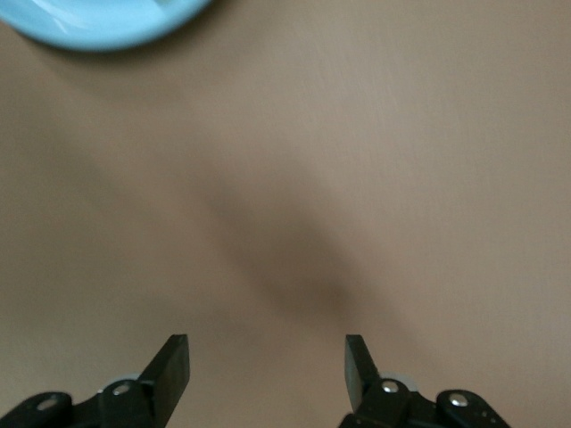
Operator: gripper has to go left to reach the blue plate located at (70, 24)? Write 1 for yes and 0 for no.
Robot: 1
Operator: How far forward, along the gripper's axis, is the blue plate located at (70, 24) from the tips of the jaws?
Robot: about 4.9 centimeters
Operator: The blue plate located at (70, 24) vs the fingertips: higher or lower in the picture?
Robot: higher
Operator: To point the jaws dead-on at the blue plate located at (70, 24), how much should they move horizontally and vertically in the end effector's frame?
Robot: left by 11.6 centimeters, up by 17.0 centimeters
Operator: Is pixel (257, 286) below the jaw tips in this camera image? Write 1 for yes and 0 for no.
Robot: 0
